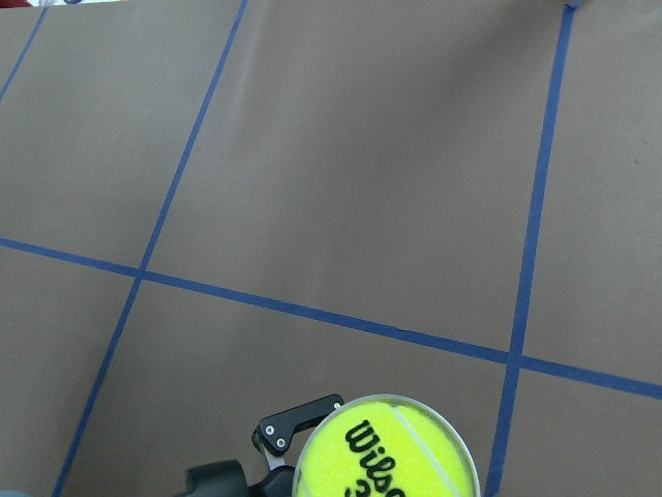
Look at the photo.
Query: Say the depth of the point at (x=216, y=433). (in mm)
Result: 450 millimeters
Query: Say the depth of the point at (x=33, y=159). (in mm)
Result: 671 millimeters
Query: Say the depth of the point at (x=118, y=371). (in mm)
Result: 509 millimeters
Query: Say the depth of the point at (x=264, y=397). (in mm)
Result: 447 millimeters
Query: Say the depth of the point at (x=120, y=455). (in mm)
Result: 475 millimeters
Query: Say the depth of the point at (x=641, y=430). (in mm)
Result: 345 millimeters
